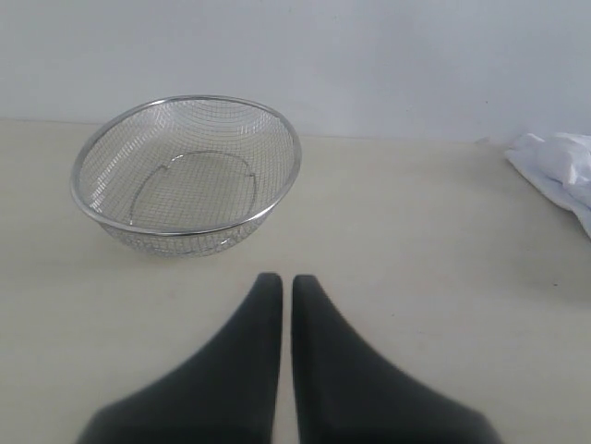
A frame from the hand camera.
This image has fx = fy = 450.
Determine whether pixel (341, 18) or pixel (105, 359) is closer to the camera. pixel (105, 359)
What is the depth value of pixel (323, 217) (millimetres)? 509mm
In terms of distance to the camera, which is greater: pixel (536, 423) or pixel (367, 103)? pixel (367, 103)
